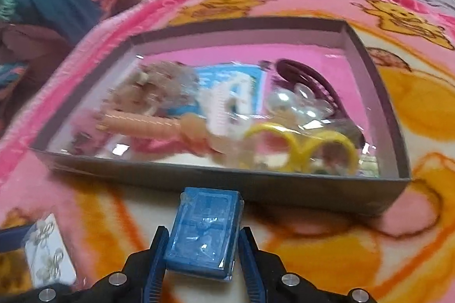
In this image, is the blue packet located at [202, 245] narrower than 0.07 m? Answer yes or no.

Yes

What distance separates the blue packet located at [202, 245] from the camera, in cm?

Roughly 10.3 cm.

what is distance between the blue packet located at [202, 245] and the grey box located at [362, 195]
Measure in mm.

Just about 88 mm.

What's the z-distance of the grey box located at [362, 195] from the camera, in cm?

Maybe 10.7 cm.

